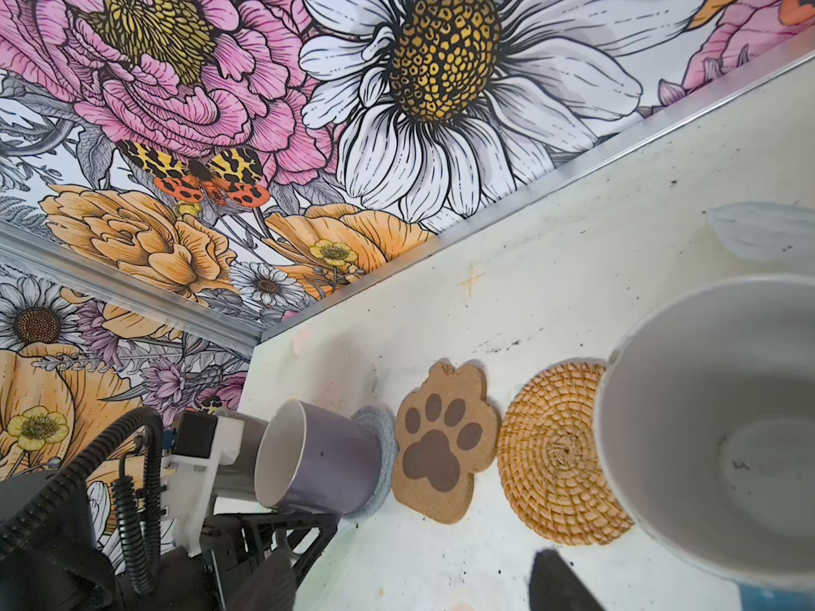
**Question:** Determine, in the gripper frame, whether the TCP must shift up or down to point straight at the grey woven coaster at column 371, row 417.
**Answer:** Down

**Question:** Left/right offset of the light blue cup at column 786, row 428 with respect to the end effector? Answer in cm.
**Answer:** Right 16.6 centimetres

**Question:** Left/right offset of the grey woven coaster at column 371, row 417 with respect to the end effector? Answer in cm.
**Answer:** Left 3.7 centimetres

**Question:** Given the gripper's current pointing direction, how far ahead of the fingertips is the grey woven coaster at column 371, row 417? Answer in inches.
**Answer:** 11.2 inches

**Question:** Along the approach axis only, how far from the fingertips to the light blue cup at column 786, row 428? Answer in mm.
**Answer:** 80 millimetres

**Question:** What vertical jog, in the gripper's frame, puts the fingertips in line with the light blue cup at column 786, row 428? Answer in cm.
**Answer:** Down 2.5 centimetres

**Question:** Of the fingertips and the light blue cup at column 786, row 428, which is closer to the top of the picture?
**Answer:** The light blue cup at column 786, row 428

